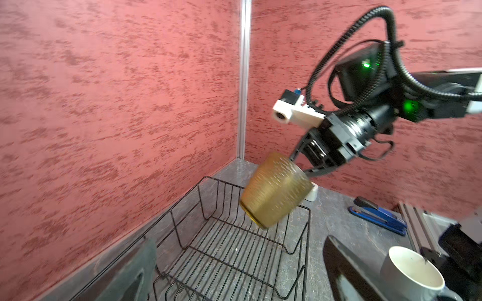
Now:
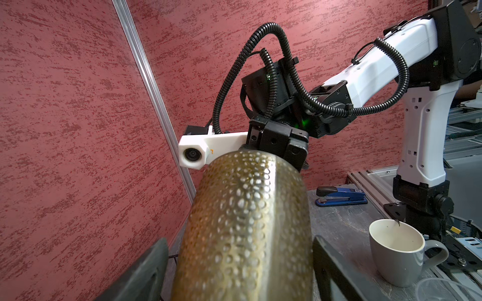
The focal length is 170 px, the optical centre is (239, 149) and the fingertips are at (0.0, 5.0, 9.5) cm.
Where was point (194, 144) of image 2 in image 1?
[282, 111]
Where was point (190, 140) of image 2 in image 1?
[281, 106]
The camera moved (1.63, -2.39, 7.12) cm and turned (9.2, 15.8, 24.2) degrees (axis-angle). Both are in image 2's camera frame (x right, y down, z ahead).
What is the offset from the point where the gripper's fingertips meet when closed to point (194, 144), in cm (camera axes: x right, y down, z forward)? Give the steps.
Match in image 1: (282, 111)
Lens distortion: small, but non-square pixels can throw off triangulation
Estimated depth: about 19.2 cm
Right of the camera = (x - centre x) * depth / focal length = (194 - 239) * 19.2 / 170 = -5.1 cm
Down from the camera = (y - centre y) * depth / focal length = (144 - 149) * 19.2 / 170 = -0.6 cm
From the fingertips = (right, down, depth) - fingertips = (-5.1, -0.6, 19.2) - (0.0, 5.0, 9.5) = (-5.1, -5.6, 9.7) cm
Between the fingers? no
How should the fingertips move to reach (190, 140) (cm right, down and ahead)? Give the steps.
Match in image 1: (281, 106)
Lens distortion: small, but non-square pixels can throw off triangulation
Estimated depth: about 19.7 cm
Right of the camera = (x - centre x) * depth / focal length = (190 - 239) * 19.7 / 170 = -5.7 cm
Down from the camera = (y - centre y) * depth / focal length = (140 - 149) * 19.7 / 170 = -1.0 cm
From the fingertips = (right, down, depth) - fingertips = (-5.7, -1.0, 19.7) - (0.0, 5.0, 9.5) = (-5.7, -6.0, 10.2) cm
Between the fingers? no
